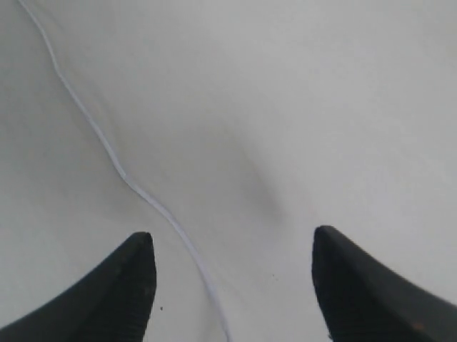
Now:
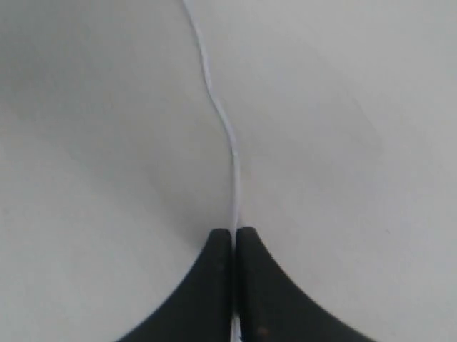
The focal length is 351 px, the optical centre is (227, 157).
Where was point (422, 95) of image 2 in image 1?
[305, 148]
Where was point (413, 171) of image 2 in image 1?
[298, 214]
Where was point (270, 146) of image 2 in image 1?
[178, 194]
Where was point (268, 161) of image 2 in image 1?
[176, 208]
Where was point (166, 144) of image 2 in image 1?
[79, 194]
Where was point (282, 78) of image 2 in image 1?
[190, 132]
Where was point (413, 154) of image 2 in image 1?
[298, 199]
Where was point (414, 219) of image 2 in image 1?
[299, 257]
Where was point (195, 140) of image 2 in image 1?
[107, 190]
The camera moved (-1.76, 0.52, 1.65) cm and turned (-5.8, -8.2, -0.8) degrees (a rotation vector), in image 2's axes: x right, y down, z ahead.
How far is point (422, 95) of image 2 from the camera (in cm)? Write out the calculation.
In image 1: (305, 148)
Lens distortion: small
Without the rotation = (305, 148) rotated by (5.8, 8.2, 0.8) degrees = (361, 112)
Shift in x = 361 - 422 = -61 px
Pixels from centre = 361 - 227 = 134 px
Depth = (focal length * move right - pixels from centre * move ahead) / shift = (351 * (-1.76) - 134 * 1.65) / (-61) = (-617.76 - 221.1) / (-61) = -838.86 / (-61) = 13.8 cm
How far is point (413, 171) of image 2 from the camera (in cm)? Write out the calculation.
In image 1: (298, 214)
Lens distortion: small
Without the rotation = (298, 214) rotated by (5.8, 8.2, 0.8) degrees = (351, 181)
Shift in x = 351 - 413 = -62 px
Pixels from centre = 351 - 227 = 124 px
Depth = (focal length * move right - pixels from centre * move ahead) / shift = (351 * (-1.76) - 124 * 1.65) / (-62) = (-617.76 - 204.6) / (-62) = -822.36 / (-62) = 13.3 cm
